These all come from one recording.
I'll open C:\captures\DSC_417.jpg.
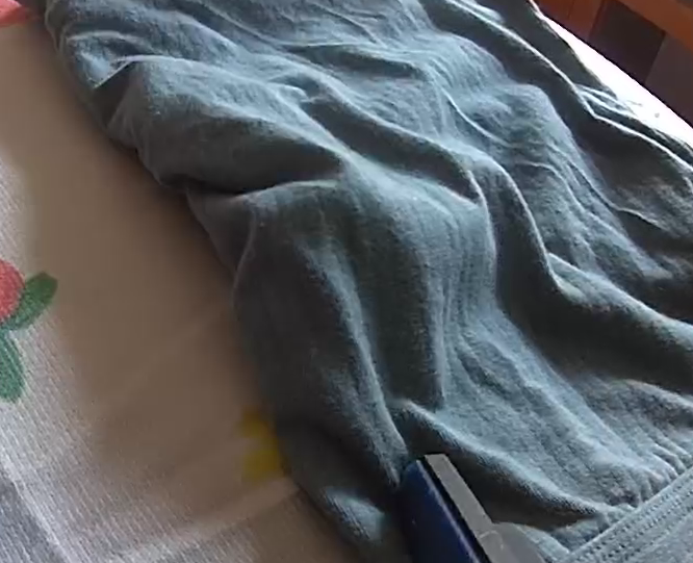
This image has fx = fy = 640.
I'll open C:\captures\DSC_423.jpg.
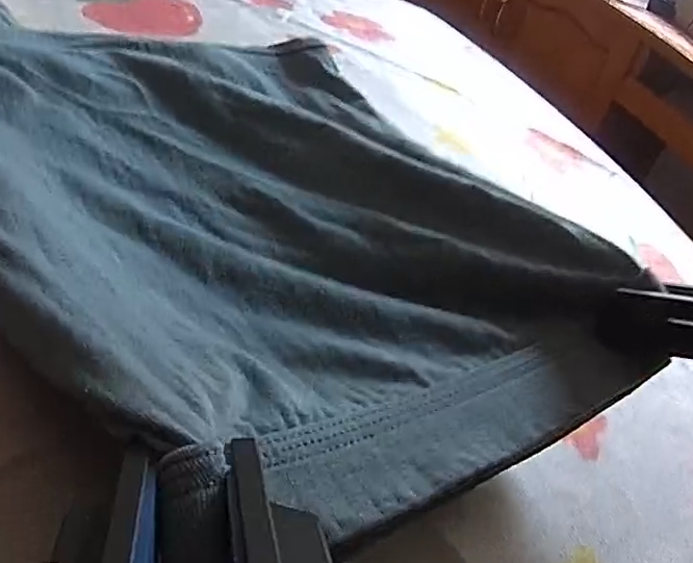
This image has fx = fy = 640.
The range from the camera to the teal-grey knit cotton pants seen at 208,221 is 20.3 centimeters.
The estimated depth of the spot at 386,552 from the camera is 16.6 centimeters.
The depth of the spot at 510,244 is 22.0 centimeters.
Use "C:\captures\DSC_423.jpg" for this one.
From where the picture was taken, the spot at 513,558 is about 17.8 centimeters away.
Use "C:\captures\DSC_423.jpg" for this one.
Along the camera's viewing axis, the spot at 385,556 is 16.5 centimeters out.
